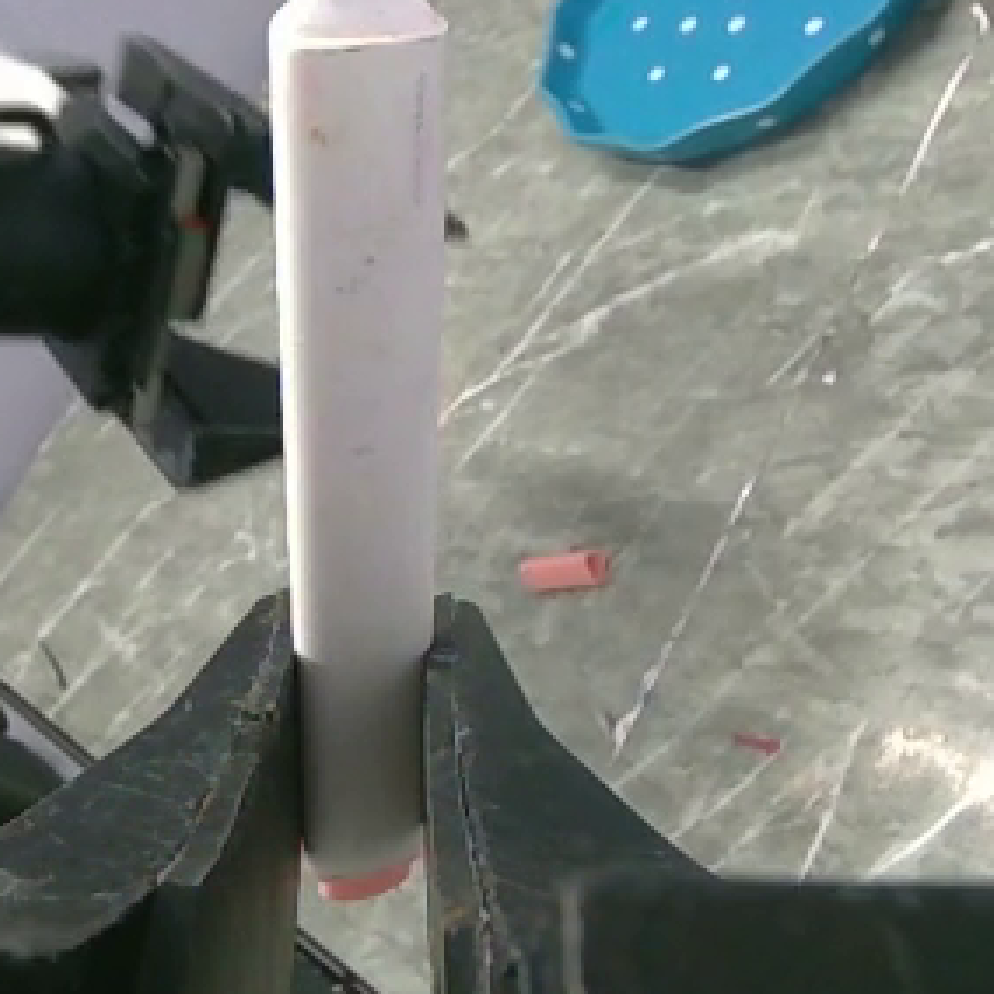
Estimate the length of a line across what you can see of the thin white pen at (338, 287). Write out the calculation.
Real size: about 1.3 cm
Edge pixels: (278, 287), (442, 287)
Size in the image = 442 - 278 = 164 px
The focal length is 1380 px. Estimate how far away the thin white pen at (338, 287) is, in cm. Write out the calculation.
Distance from the camera = focal length * real size / size in the image = 1380 * 1.3 / 164 = 10.9 cm
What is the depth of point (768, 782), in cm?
41.0
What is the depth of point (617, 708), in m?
0.461
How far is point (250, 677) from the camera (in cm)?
11.8
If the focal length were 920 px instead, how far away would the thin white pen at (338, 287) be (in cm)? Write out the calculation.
Distance from the camera = focal length * real size / size in the image = 920 * 1.3 / 164 = 7.3 cm
